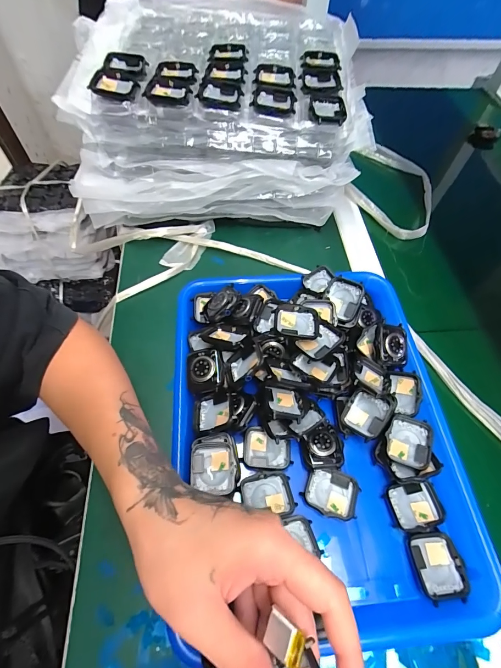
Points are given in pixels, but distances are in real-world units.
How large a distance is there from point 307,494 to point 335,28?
581 mm

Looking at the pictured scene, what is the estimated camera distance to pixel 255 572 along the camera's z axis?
0.171m

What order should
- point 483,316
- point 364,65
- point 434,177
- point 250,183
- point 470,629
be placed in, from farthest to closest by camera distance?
1. point 364,65
2. point 483,316
3. point 434,177
4. point 250,183
5. point 470,629

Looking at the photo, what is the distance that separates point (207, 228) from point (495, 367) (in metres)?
0.969

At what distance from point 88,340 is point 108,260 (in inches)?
32.56

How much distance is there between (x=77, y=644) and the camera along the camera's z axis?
0.798 feet

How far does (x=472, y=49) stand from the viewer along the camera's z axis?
1080 mm

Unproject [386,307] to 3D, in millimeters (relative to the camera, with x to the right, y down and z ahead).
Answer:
(161, -32, 390)

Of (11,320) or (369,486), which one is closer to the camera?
(11,320)

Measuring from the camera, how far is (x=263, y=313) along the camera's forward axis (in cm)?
34.6

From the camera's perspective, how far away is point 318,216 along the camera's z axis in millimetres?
442

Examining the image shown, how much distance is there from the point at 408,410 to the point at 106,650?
1.031 ft

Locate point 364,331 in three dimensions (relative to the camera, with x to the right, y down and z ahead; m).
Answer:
(0.122, -0.003, 0.350)

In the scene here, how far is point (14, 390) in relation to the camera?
29.4cm

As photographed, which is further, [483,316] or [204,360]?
[483,316]

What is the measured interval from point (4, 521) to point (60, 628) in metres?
0.112

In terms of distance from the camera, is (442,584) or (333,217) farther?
(333,217)

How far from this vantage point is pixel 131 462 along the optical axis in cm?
21.5

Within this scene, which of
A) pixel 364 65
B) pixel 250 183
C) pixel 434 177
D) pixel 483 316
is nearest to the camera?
pixel 250 183

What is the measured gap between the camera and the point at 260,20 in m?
0.452

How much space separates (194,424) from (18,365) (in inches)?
6.30

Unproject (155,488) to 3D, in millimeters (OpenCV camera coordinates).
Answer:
(-59, 96, 204)

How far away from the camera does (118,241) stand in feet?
1.498
